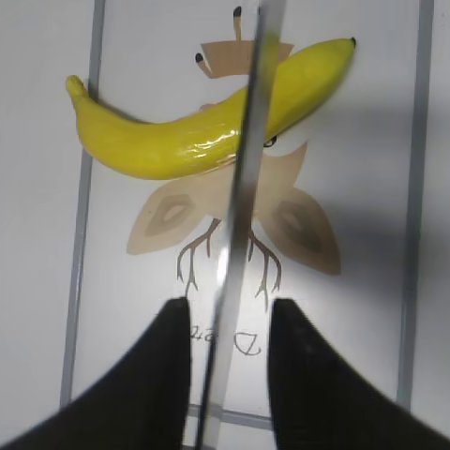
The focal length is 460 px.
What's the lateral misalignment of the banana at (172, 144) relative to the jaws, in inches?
Left 1.3in
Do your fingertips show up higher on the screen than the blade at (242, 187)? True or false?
False
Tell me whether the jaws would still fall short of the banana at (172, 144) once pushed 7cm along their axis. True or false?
True
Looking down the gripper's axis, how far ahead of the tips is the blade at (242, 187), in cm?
18.3cm
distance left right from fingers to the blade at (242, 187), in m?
Right 0.011m
